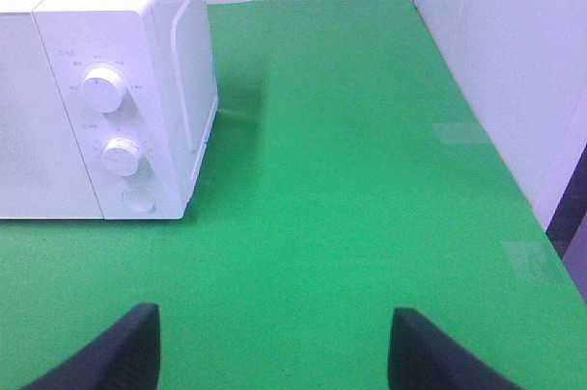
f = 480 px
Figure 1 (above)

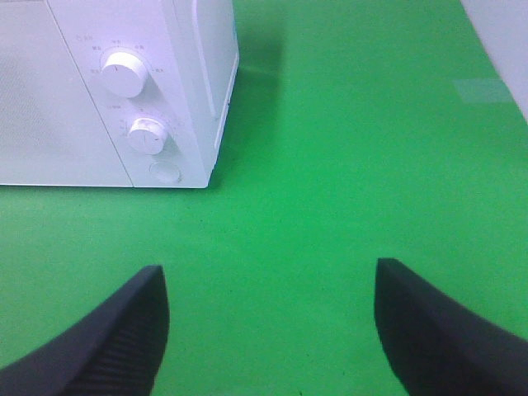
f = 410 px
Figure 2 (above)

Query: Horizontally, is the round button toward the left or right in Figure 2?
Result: left
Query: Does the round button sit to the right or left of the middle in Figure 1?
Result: left
